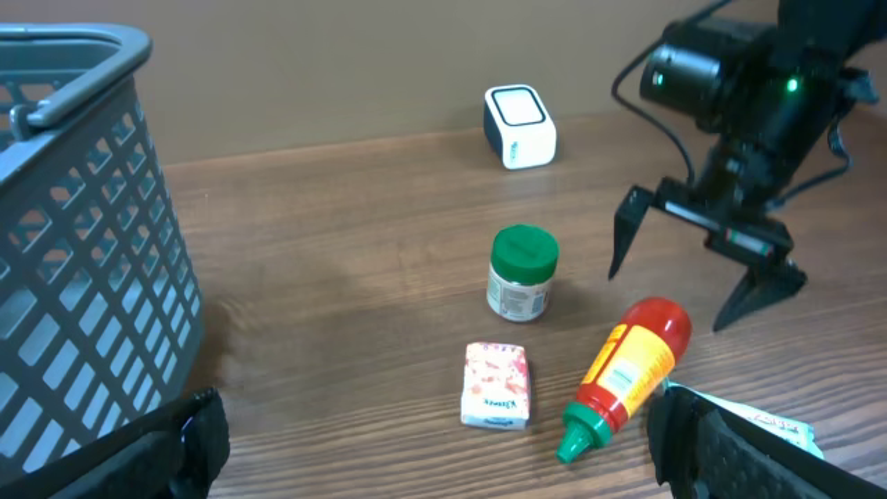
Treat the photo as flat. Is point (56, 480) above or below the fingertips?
below

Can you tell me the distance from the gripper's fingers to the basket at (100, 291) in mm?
281 millimetres

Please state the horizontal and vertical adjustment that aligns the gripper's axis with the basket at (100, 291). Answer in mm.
left by 214 millimetres, then down by 72 millimetres

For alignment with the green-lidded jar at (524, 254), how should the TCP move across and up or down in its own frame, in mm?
right by 77 millimetres, then down by 124 millimetres

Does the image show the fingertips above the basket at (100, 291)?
no

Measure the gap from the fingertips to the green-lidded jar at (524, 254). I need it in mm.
354 millimetres

